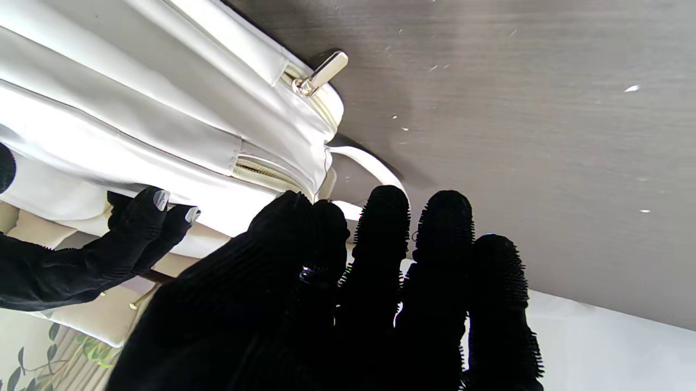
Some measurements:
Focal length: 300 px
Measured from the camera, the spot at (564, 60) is 13 cm away.
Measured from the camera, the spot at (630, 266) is 28 cm away.
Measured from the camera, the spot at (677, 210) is 19 cm away.
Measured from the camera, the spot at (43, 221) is 76 cm away.
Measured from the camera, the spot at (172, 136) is 14 cm away.
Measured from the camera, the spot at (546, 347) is 42 cm away.
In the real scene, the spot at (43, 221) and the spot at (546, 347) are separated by 113 cm, point to point.
